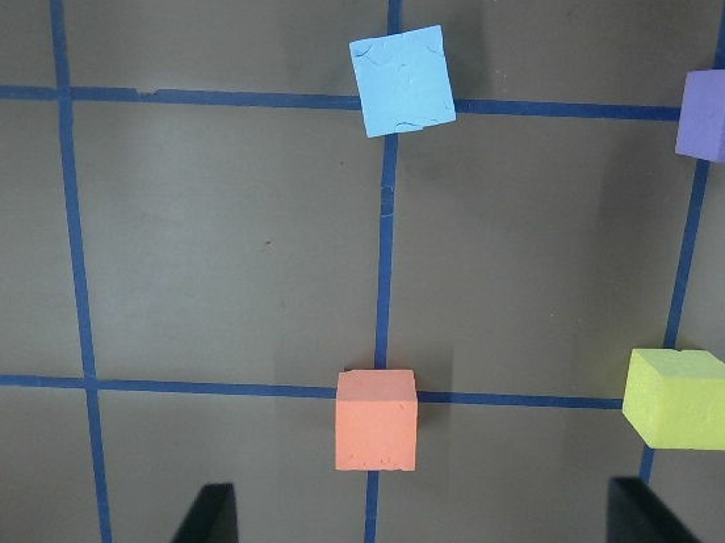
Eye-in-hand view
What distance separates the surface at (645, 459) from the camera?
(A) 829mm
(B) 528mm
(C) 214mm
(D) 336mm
B
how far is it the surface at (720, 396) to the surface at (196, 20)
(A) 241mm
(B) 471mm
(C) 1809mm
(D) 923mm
B
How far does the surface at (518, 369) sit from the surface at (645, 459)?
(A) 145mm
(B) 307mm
A
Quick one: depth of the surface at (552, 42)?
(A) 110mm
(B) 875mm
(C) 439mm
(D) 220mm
C
